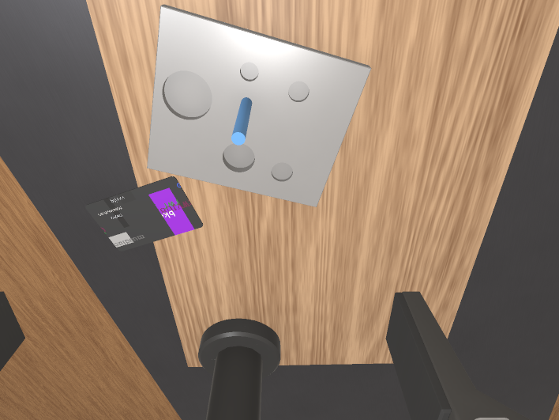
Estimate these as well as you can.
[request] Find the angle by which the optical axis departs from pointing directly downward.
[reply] 34 deg.
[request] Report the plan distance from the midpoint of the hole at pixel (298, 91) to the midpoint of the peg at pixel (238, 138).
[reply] 37mm.
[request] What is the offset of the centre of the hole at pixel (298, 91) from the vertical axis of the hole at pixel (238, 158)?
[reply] 66mm.
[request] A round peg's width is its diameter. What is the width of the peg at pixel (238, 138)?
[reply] 8mm.
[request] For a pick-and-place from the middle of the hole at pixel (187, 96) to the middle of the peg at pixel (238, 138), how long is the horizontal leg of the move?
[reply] 41mm.
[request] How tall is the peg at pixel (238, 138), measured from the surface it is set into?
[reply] 61mm.
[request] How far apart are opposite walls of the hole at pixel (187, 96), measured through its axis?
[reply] 34mm.
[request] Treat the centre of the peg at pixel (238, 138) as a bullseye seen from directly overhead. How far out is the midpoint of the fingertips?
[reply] 4mm.
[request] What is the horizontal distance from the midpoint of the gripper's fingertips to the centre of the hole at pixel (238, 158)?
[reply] 39mm.
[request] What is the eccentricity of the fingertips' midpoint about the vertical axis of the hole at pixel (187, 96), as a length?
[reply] 42mm.
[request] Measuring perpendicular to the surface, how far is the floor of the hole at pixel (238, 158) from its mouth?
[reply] 7mm.
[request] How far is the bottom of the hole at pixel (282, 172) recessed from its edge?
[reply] 3mm.
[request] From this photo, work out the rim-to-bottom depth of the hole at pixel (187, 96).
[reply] 6mm.
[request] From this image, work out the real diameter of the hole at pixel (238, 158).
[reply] 24mm.
